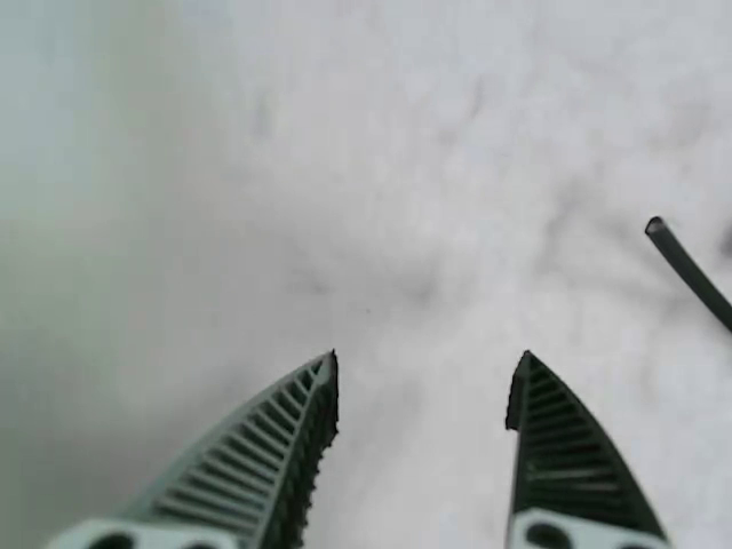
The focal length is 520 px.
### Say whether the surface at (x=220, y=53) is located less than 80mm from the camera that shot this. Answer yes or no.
no

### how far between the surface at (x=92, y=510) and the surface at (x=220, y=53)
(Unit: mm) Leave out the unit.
134

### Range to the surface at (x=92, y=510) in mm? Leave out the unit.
150

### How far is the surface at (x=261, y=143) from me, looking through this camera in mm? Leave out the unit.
141

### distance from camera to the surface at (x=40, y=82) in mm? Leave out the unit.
146

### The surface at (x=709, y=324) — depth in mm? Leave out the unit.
133

